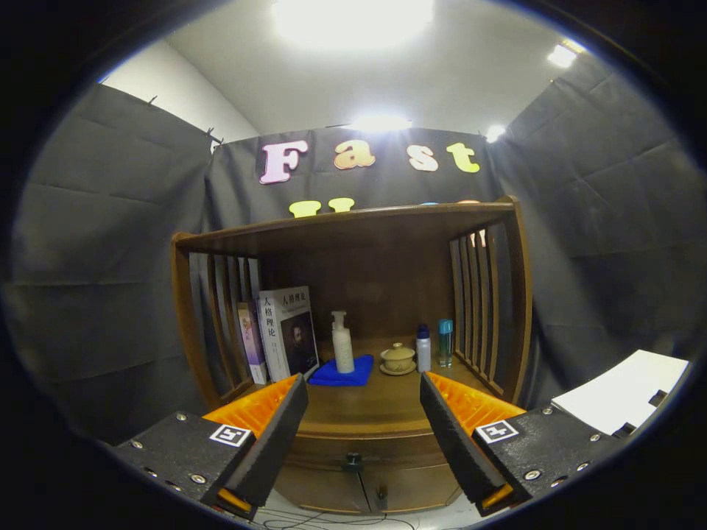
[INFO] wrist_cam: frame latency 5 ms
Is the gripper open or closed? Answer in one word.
Open

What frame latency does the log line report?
5 ms

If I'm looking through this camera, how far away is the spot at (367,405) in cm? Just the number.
38.3

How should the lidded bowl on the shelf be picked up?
Lift it gently by its saucer and keep it level so the loose lid doesn't slide off.

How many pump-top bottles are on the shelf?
There is one pump-top bottle on the shelf.

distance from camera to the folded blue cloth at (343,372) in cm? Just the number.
51.4

